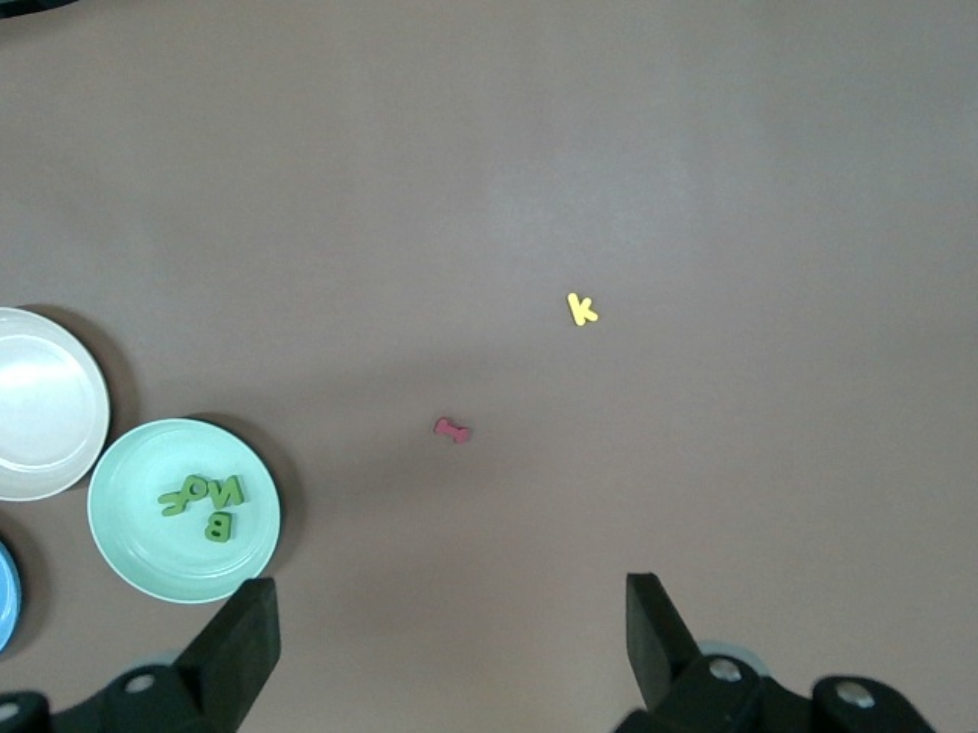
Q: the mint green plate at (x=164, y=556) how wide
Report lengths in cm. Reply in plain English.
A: From the image, the width of the mint green plate at (x=164, y=556) is estimated at 19.5 centimetres.
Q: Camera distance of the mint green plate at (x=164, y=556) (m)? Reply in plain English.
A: The mint green plate at (x=164, y=556) is at a depth of 0.628 metres.
